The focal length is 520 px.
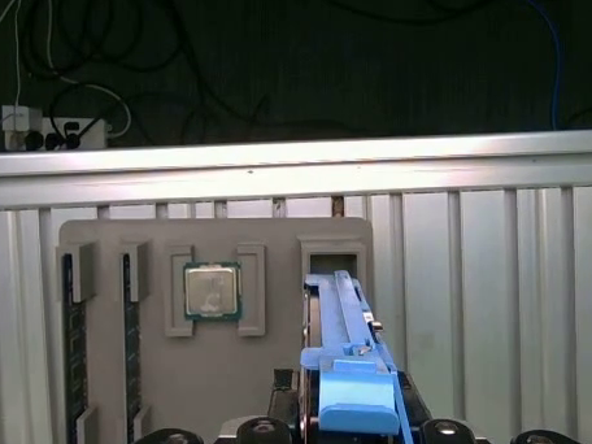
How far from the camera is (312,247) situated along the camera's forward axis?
320mm

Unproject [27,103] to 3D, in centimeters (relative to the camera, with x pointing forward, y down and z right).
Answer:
(117.4, -27.3, -61.6)

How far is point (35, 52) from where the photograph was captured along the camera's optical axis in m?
1.165

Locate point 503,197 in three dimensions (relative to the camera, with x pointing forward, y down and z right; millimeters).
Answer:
(352, -17, 144)

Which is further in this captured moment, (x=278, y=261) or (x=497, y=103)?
(x=497, y=103)

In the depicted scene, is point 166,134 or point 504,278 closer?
point 504,278

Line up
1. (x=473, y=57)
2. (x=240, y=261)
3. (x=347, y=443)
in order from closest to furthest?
(x=347, y=443) < (x=240, y=261) < (x=473, y=57)

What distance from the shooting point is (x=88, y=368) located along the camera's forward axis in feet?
1.147

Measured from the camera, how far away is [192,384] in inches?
13.90

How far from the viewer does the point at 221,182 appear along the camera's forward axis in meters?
0.349

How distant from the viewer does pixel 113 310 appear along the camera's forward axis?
1.140 ft

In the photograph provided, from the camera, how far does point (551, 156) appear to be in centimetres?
34.8

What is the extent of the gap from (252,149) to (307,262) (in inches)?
3.36

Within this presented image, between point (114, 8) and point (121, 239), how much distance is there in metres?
0.999

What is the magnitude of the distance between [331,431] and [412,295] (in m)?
0.260

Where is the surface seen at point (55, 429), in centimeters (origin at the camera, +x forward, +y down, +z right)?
(36.6, 14.3, -16.7)

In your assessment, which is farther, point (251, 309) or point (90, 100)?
point (90, 100)

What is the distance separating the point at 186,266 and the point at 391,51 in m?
0.974

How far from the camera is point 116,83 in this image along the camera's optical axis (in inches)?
46.05

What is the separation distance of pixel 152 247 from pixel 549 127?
1118 millimetres

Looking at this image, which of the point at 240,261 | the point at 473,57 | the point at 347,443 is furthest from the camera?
the point at 473,57

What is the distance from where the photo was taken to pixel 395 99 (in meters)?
1.173

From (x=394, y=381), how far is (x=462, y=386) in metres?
0.276
